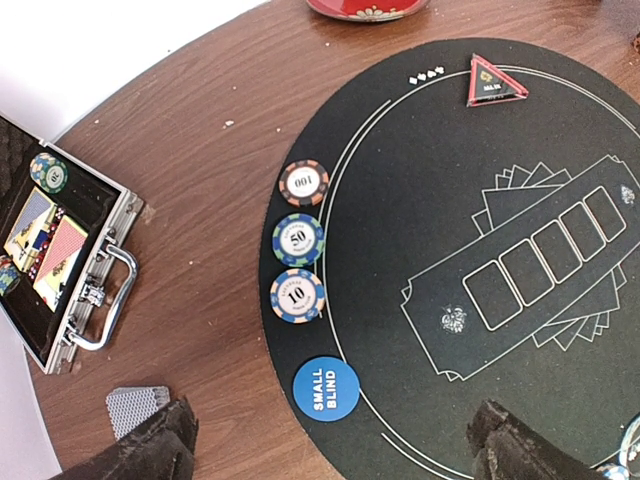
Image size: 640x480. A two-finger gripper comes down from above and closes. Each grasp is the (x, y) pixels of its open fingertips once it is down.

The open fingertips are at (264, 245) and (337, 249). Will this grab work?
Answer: Yes

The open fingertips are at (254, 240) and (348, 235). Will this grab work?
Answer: Yes

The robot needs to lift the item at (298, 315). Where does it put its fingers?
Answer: [[272, 320], [325, 218]]

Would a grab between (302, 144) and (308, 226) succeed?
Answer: No

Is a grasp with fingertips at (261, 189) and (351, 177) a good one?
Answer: Yes

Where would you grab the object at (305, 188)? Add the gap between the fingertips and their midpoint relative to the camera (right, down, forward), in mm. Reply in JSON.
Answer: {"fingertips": [[273, 202], [339, 170]], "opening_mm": 60, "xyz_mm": [-18, -52, 274]}

